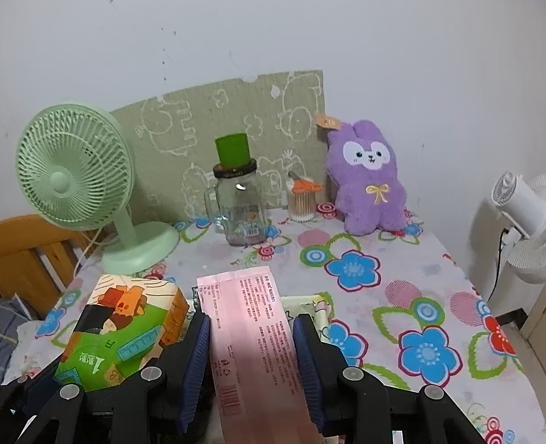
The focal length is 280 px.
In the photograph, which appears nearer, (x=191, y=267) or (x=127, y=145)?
(x=127, y=145)

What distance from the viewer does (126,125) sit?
1.635 ft

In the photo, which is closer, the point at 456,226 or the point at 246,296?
the point at 246,296

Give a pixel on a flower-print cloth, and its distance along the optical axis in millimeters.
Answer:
[410, 303], 315 millimeters

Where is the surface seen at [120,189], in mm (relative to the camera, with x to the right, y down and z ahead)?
(-225, -54, 365)

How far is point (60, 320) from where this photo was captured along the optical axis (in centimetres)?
34.3

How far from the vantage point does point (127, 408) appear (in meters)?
0.05

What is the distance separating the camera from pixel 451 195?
1.981 feet

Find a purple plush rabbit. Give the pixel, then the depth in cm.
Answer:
(369, 178), 45.0 cm

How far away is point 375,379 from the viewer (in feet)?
0.23

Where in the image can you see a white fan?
(540, 232)

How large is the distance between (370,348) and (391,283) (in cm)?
11.5

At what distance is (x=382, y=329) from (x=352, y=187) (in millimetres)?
250

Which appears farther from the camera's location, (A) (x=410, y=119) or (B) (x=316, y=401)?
(A) (x=410, y=119)

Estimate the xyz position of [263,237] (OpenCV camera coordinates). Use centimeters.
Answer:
(-1.7, 2.6, 47.7)

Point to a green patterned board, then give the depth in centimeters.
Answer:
[236, 124], 52.1 centimeters

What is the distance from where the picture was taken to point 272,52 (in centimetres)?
45.5

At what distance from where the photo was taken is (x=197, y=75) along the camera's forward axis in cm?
46.7

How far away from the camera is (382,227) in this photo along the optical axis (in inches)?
18.32

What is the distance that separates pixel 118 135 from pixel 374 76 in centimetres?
47.8

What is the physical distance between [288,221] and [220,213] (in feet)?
0.48

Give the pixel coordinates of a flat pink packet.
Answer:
(258,362)
